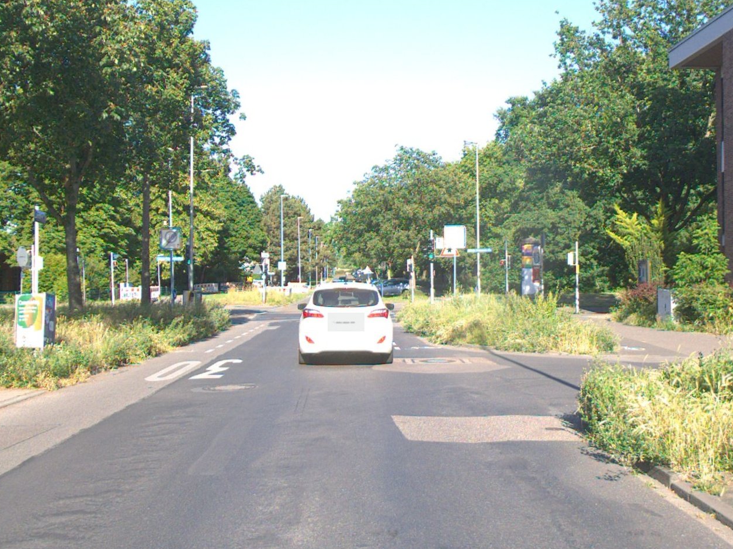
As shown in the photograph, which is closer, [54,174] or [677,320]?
[677,320]

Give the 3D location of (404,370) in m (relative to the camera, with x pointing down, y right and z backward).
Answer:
(1.60, 0.66, -16.39)

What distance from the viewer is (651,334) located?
23663mm

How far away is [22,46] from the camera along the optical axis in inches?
582

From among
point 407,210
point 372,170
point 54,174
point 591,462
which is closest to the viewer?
point 591,462

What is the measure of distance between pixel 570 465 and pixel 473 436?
1.64 meters

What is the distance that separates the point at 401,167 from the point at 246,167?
132ft

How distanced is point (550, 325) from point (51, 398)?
445 inches

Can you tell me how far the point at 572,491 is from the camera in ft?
22.1

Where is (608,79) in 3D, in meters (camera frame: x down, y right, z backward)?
(-8.69, 11.27, -43.71)

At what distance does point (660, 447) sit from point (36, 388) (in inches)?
401

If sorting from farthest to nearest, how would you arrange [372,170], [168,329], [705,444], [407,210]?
1. [372,170]
2. [407,210]
3. [168,329]
4. [705,444]

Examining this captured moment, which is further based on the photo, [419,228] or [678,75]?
[419,228]

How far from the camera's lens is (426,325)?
90.8 ft

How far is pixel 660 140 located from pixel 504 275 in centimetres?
3677

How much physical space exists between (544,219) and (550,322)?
5409cm

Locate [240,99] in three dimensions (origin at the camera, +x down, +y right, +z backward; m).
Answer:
(-6.49, -4.89, -36.78)

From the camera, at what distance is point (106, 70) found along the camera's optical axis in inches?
663

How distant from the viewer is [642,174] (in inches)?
1780

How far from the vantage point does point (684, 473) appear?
23.1ft

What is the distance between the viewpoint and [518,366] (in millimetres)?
16896

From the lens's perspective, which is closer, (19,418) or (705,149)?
(19,418)

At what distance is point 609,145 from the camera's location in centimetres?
4152
